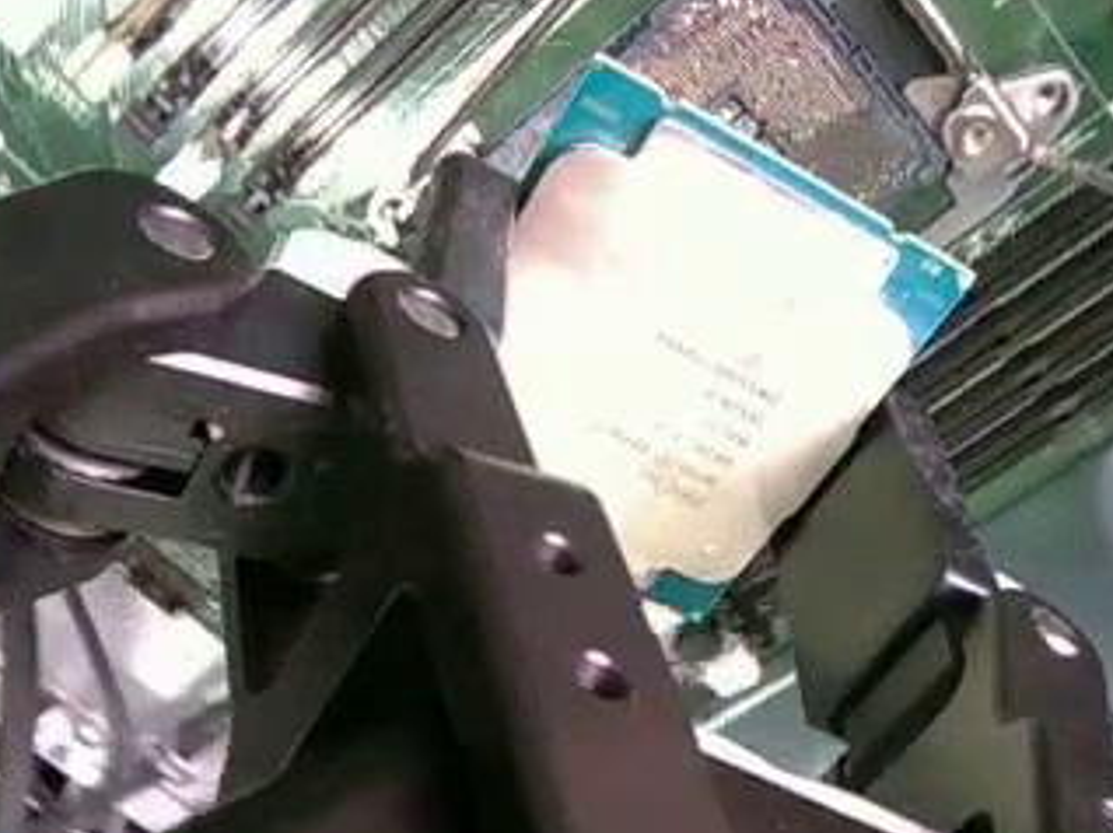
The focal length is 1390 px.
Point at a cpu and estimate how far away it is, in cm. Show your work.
Location: (726, 327)
Edges: (504, 246), (845, 454)
Apparent span = sqrt((845 - 504)^2 + (454 - 246)^2) = 399 px
True span ≈ 4.3 cm
Distance from the camera = focal length * true span / apparent span = 1390 * 4.3 / 399 = 15.0 cm
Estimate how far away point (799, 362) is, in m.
0.14
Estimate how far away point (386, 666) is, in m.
0.09
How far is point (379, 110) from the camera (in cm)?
22.7
